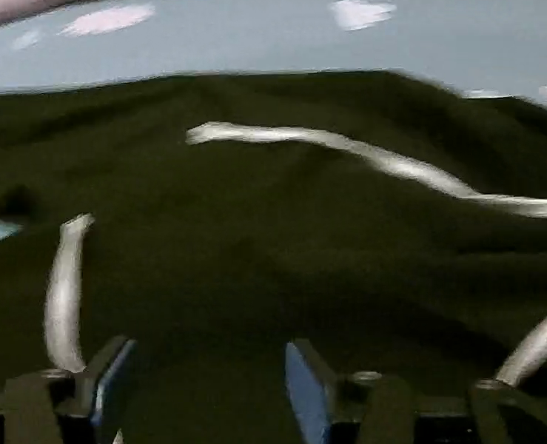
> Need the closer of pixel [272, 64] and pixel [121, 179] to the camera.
Pixel [121, 179].
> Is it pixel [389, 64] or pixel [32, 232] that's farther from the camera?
Pixel [389, 64].
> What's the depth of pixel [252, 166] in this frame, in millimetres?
342mm.
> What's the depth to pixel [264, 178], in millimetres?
325mm.
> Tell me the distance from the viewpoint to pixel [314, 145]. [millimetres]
347mm.
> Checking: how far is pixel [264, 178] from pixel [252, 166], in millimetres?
20mm.
